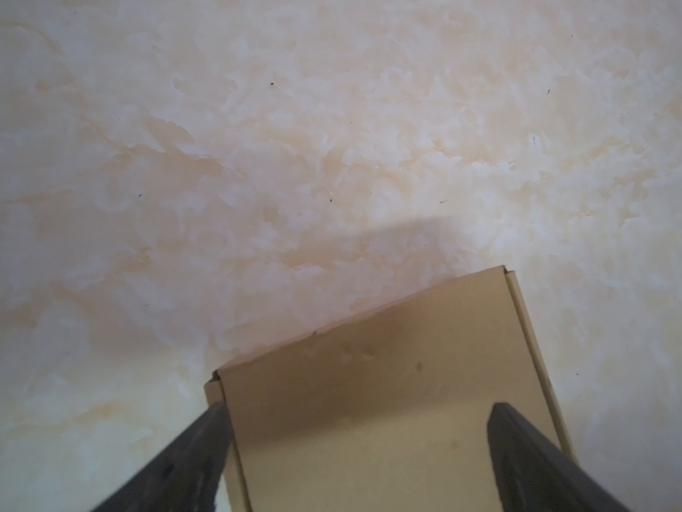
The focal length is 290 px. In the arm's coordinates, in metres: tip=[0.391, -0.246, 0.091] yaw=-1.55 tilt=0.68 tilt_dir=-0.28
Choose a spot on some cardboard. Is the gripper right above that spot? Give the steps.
Cardboard: pixel (359, 409)
Spot straight below the gripper: (337, 393)
Offset right in the image ~ 0.010 m
Offset up in the image ~ -0.007 m
Image right, in the arm's axes = (cos(yaw), sin(yaw)) = (cos(-1.55), sin(-1.55)) = (0.021, -1.000)
Image up, in the arm's axes = (-sin(yaw), cos(yaw)) = (1.000, 0.021)
Move = offset right * image right + offset up * image up = 0.010 * (0.021, -1.000) + (-0.007) * (1.000, 0.021) = (-0.007, -0.010) m
Goal = tip + move = (0.391, -0.246) + (-0.007, -0.010) = (0.384, -0.256) m
Length of the move = sqrt((-0.007)**2 + (-0.010)**2) = 0.012 m
Lined up (within 0.02 m)? 0.012 < 0.02, so yes
